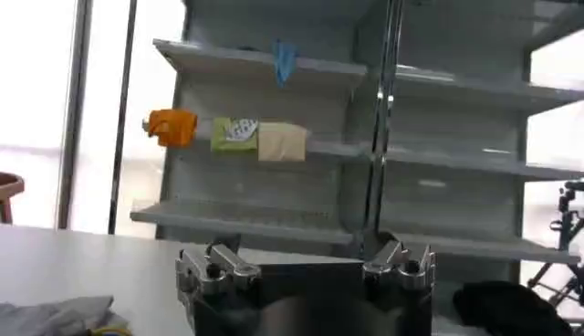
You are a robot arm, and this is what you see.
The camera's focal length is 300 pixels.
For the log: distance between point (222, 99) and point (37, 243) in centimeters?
It's about 114 cm.
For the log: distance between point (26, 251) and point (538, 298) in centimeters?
It's about 166 cm.
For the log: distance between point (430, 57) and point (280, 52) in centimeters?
It's about 72 cm.
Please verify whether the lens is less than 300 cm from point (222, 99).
Yep.
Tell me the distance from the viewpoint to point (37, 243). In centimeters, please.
It's roughly 59 cm from the lens.
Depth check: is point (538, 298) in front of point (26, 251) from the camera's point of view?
Nope.
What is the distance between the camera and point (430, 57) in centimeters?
Its depth is about 140 cm.
